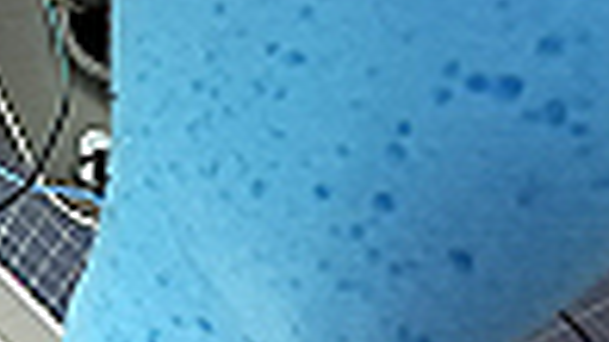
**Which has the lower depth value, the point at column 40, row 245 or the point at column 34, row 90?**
point at column 34, row 90

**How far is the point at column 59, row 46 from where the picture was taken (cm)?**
37.5

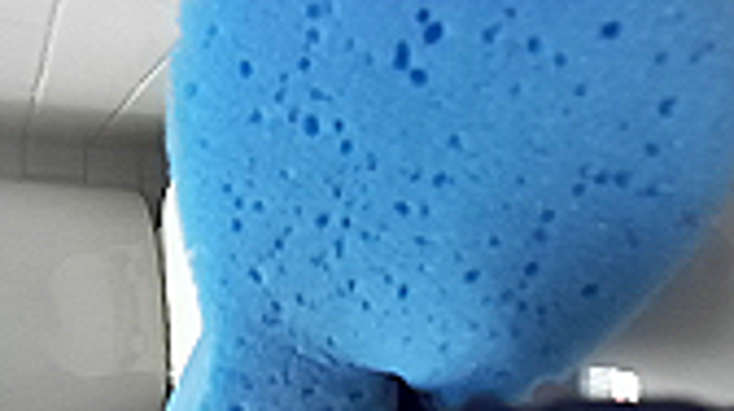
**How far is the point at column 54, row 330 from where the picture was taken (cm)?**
43.8

